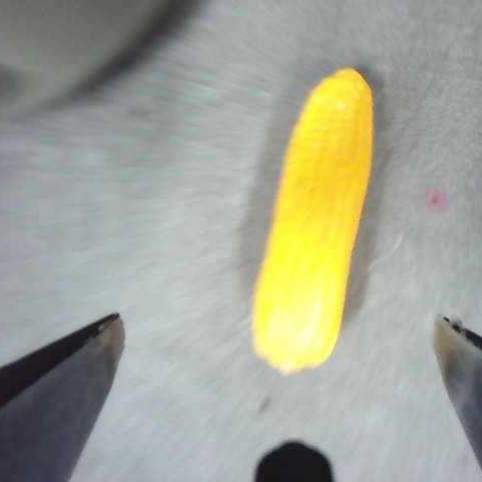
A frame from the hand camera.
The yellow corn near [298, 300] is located 2.5 in from the end effector's fingertips.
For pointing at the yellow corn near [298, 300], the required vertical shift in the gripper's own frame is down.
